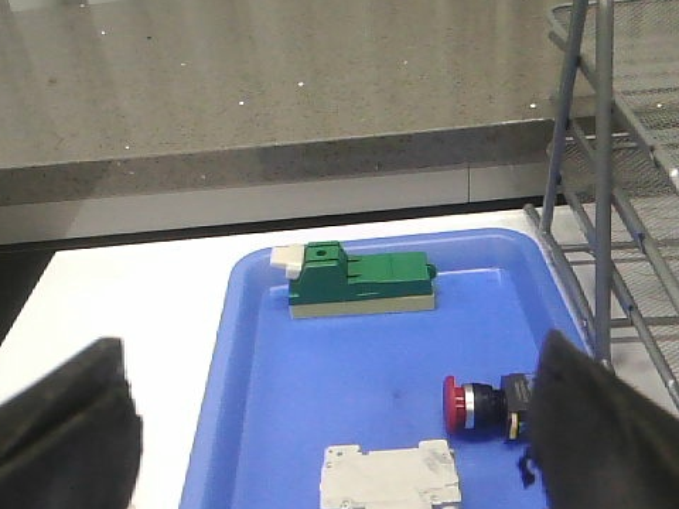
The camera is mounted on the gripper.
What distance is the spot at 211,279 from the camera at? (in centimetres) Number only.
63.5
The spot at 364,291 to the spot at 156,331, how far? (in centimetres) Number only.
17.7
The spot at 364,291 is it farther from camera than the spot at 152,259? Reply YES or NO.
NO.
